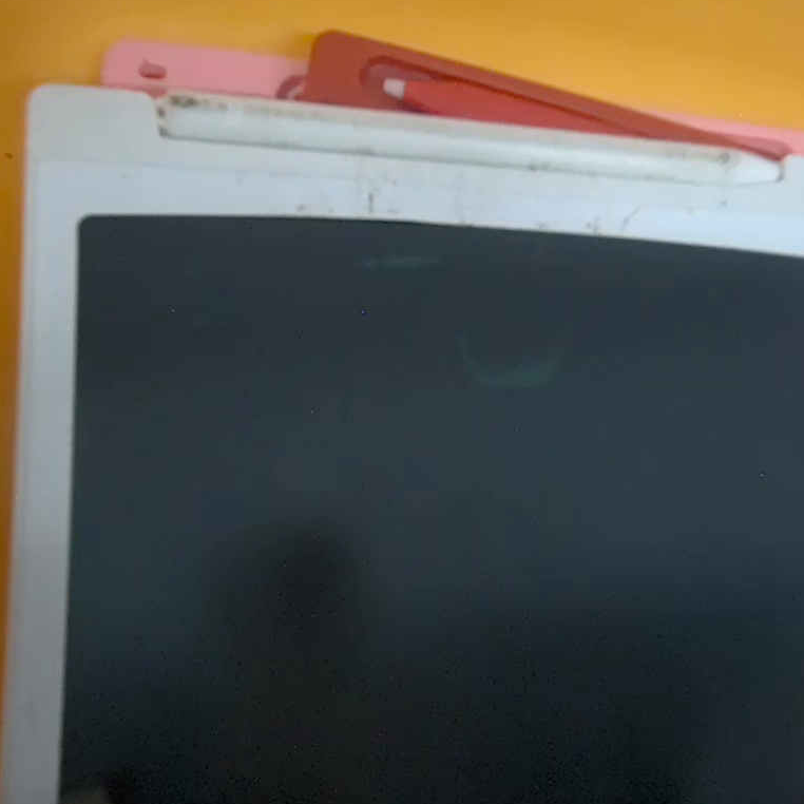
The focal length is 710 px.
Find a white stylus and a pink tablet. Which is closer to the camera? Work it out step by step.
White stylus: pixel (467, 144), depth ≈ 12.2 cm
Pink tablet: pixel (204, 61), depth ≈ 14.4 cm
Comparison: 12.2 < 14.4
Closer: white stylus
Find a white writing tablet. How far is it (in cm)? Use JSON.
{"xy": [446, 473], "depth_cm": 11.4}
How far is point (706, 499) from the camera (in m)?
0.12
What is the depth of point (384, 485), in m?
0.11
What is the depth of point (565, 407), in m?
0.12
